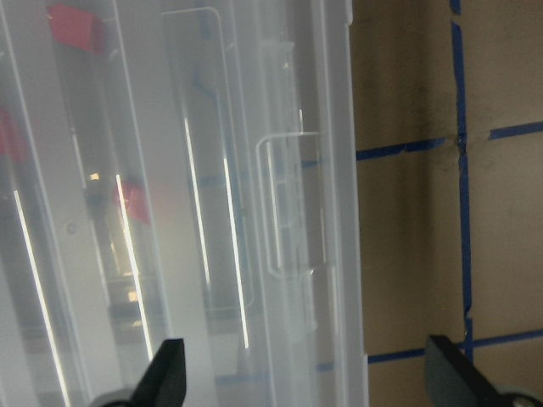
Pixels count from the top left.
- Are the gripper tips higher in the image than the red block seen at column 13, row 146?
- Nope.
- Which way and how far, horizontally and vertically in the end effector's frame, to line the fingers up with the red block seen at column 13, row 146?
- The alignment correction needed for the red block seen at column 13, row 146 in the tool frame is 18.5 centimeters to the left and 8.7 centimeters up.
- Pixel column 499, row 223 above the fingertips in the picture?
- Yep.
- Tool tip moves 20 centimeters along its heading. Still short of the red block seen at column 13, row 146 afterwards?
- nope
